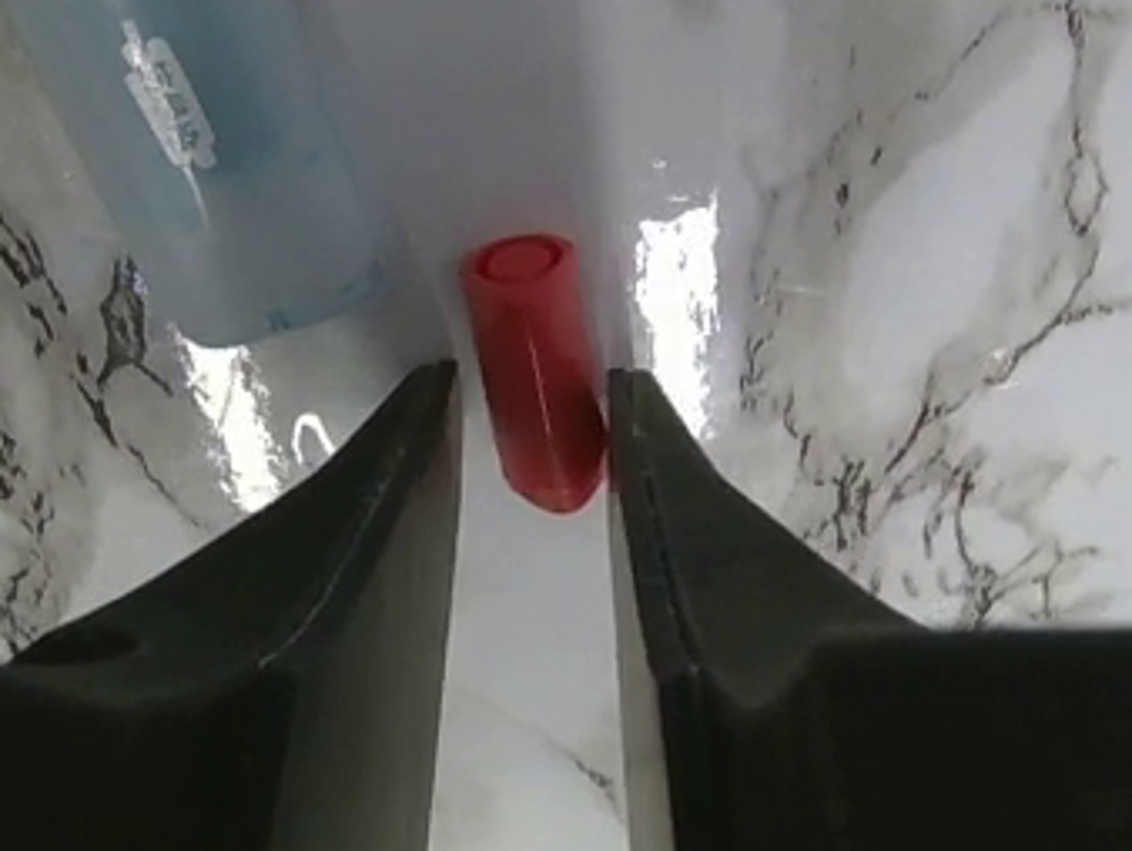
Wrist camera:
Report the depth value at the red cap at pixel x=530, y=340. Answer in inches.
5.6
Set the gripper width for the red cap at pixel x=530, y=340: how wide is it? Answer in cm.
1.3
